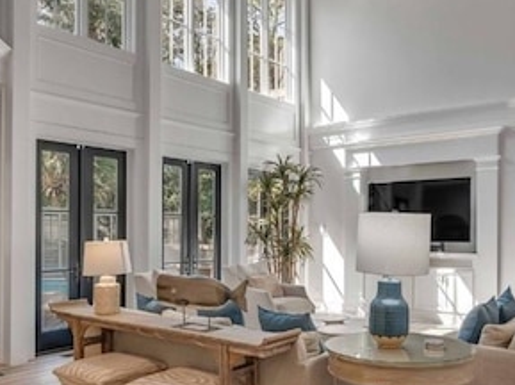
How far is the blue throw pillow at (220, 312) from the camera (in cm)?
338.7
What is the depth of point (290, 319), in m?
3.053
